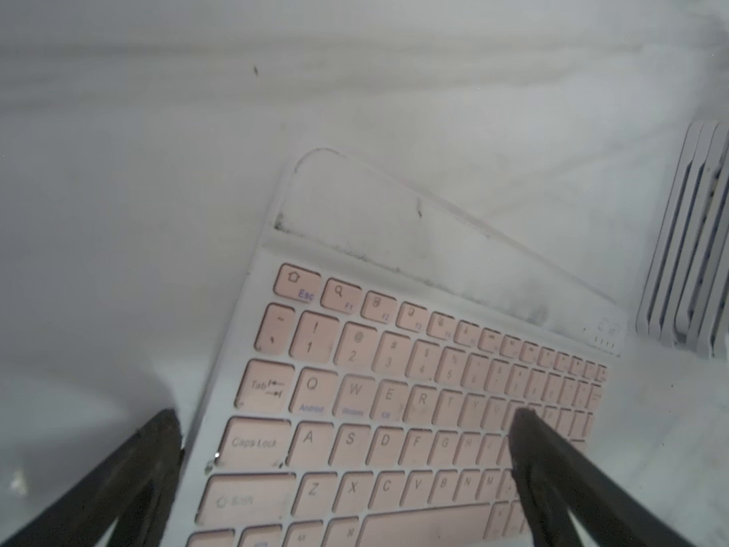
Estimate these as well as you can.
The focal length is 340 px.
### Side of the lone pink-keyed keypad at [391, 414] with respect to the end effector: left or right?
Right!

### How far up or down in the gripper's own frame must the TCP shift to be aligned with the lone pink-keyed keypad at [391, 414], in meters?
The gripper should go 0.028 meters down.

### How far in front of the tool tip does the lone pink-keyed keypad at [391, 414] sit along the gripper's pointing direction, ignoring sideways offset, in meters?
0.025 meters or so.

